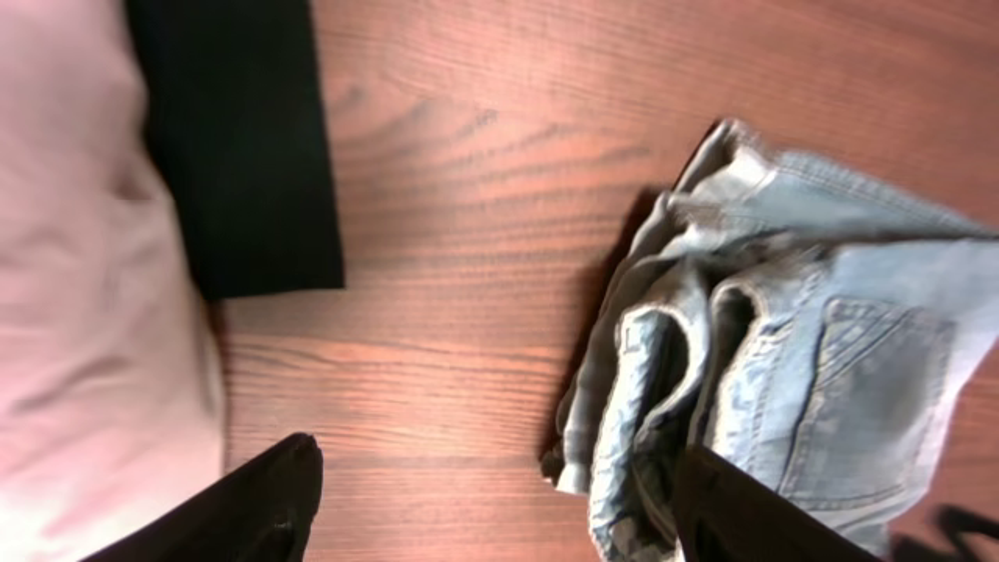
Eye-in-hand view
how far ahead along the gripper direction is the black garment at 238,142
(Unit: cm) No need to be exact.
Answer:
14 centimetres or so.
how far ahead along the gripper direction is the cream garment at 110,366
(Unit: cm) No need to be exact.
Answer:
9 centimetres or so.
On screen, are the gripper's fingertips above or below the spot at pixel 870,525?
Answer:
In the 2D image, the gripper's fingertips are above the spot at pixel 870,525.
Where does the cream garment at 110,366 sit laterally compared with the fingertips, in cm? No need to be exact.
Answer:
From here, 15 centimetres left.
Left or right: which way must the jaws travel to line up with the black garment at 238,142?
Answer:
For the black garment at 238,142, it's left.
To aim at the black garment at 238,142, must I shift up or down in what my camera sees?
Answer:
Shift up, then it points at the black garment at 238,142.
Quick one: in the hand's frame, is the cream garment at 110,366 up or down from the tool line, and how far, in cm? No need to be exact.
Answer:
For the arm to point straight at the cream garment at 110,366, its up/down shift in the end effector's frame is 4 centimetres down.
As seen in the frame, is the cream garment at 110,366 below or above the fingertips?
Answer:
The cream garment at 110,366 appears above the fingertips in the frame.
